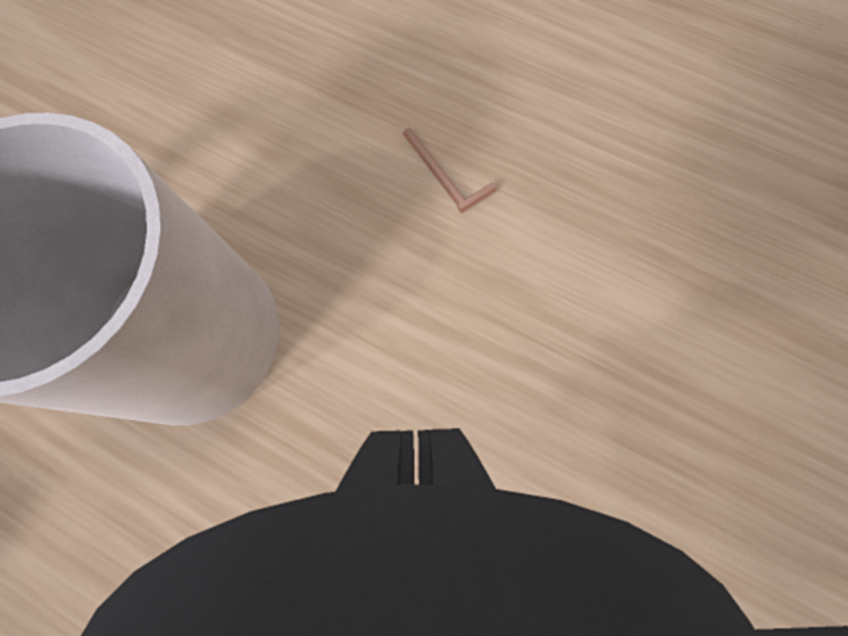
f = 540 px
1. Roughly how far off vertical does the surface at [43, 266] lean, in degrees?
Approximately 0 deg.
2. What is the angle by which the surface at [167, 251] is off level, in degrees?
Approximately 90 deg.
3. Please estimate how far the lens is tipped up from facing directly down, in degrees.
Approximately 15 deg.
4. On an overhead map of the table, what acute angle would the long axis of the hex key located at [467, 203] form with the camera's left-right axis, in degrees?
Approximately 56 deg.
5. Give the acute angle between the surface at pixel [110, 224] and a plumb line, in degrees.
Approximately 0 deg.
